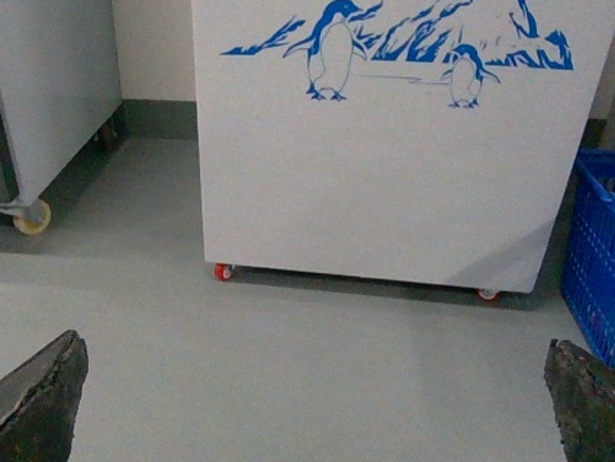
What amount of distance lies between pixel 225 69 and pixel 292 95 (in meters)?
0.09

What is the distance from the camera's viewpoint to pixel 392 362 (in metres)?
0.81

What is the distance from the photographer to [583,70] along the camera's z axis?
2.297 ft

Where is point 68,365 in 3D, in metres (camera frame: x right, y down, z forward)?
(-0.038, 0.021, 0.089)

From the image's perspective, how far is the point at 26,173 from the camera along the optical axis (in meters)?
0.88

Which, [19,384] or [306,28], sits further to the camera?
[306,28]

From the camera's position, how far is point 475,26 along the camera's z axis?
0.68m

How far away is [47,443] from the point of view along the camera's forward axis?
82mm

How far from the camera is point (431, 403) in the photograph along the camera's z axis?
75.8cm

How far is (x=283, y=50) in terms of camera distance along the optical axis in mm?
712

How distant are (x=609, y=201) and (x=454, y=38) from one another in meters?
0.30

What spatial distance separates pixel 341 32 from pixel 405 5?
7.8 centimetres

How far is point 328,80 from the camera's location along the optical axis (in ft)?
2.39

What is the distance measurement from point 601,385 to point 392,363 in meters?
0.74

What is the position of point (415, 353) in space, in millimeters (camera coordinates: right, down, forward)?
(151, 172, 826)

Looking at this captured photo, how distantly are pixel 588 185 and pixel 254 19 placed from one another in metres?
0.52

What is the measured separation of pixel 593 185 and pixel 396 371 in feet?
1.22

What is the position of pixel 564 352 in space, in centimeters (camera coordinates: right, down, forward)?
(4.2, 2.0, 9.7)

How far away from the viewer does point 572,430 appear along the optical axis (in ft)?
0.31
